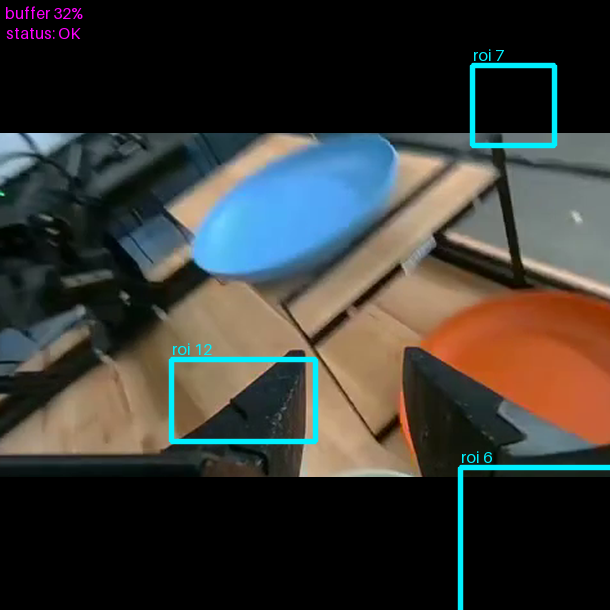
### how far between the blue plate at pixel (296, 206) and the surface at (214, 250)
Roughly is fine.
about 9 cm

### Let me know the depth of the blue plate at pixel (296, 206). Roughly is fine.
about 38 cm

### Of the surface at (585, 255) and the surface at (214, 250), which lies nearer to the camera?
the surface at (214, 250)

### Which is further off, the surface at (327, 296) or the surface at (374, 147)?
the surface at (374, 147)

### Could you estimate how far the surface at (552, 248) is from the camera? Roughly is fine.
about 155 cm

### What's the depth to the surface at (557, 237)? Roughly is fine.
about 157 cm

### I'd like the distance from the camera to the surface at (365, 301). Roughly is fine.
about 29 cm

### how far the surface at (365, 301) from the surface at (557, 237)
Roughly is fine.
about 160 cm

